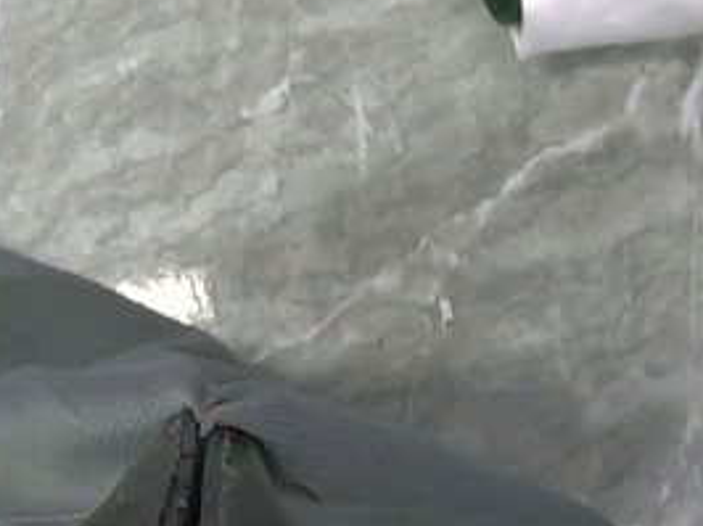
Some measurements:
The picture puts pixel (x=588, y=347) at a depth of 308 millimeters.
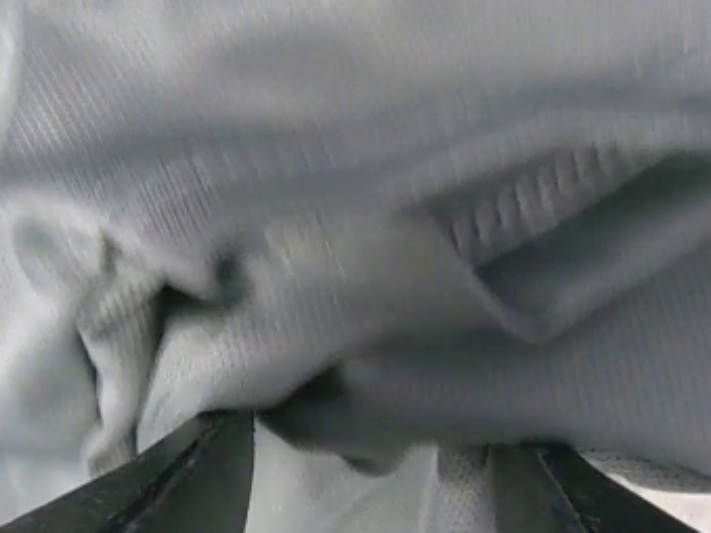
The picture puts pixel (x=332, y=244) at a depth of 130 millimeters.
